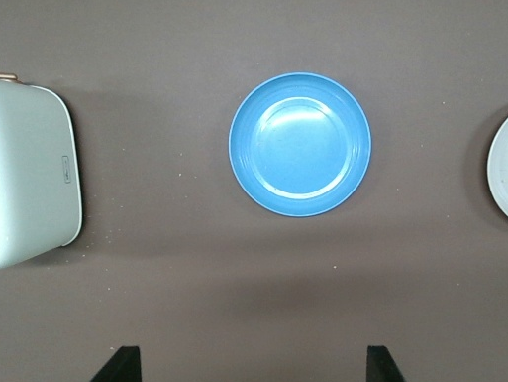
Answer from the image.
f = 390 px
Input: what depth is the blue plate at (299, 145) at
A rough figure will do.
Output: Around 0.55 m
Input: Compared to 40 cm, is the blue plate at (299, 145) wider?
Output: No
